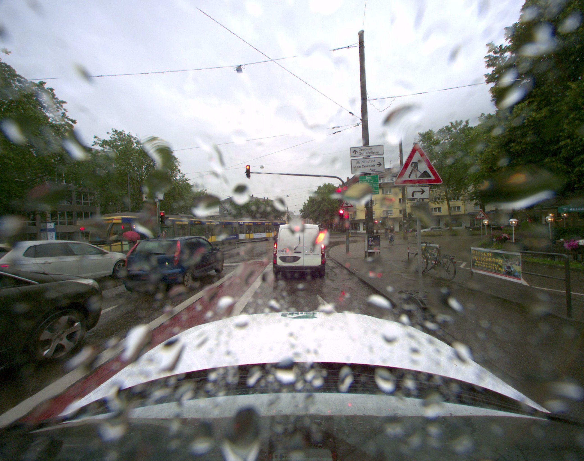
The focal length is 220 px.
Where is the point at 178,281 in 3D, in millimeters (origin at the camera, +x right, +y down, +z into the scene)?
(-3012, 1330, 5611)

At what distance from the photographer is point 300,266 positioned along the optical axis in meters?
6.88

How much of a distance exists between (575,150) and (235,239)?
28.9 metres

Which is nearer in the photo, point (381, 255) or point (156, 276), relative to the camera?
point (156, 276)

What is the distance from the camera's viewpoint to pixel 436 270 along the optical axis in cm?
673

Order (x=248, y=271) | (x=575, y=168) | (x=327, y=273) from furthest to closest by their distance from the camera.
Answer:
(x=575, y=168) > (x=248, y=271) > (x=327, y=273)

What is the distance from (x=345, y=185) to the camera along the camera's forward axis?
469 inches

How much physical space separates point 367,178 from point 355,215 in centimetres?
200

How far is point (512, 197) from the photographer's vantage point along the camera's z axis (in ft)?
51.8

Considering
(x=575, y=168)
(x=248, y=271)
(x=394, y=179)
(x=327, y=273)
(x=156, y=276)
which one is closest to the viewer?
(x=394, y=179)

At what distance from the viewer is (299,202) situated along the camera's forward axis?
22.7 feet

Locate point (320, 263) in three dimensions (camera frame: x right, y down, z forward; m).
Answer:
(0.77, 1.07, 6.89)

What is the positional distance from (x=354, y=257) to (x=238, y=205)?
72489 millimetres

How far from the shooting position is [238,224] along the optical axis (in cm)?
2932

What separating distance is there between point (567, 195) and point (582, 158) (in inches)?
345

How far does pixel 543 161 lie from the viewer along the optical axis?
13.1m

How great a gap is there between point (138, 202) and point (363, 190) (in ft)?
139

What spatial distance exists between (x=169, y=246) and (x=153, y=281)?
0.92 m

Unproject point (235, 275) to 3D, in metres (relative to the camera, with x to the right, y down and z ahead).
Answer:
(-2.08, 1.57, 7.48)

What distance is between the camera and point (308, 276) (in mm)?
6820

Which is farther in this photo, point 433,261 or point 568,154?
point 568,154

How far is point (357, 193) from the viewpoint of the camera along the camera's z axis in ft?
38.6

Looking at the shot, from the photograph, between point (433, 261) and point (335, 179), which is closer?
point (433, 261)
